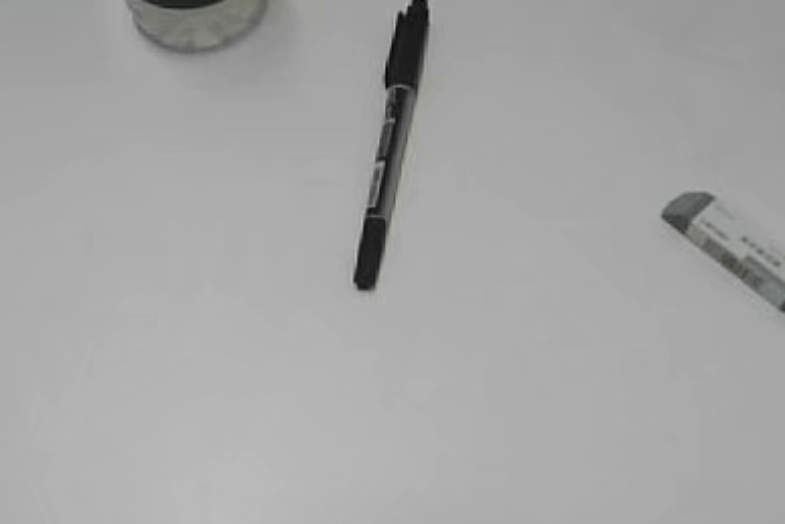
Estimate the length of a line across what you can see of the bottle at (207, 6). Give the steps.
True size ≈ 5.6 cm
Endpoints: (130, 6), (264, 6)
Size in pixels = 264 − 130 = 134 px
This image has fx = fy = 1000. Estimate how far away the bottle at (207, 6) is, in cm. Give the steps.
Distance from the camera = focal length × true size ÷ size in pixels = 1000 × 5.6 ÷ 134 = 41.8 cm
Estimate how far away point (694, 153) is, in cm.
39.8
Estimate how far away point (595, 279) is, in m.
0.375
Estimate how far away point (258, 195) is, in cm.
39.4
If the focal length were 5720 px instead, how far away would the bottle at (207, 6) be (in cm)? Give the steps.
Distance from the camera = focal length × true size ÷ size in pixels = 5720 × 5.6 ÷ 134 = 239.0 cm
